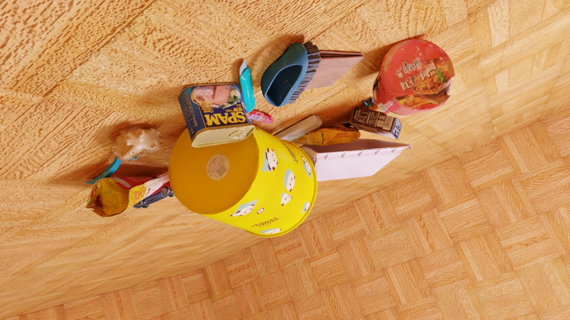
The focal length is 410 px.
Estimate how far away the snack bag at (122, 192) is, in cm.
84.7
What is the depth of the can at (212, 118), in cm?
64.6
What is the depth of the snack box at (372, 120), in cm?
101.9
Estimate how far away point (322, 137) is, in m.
0.990
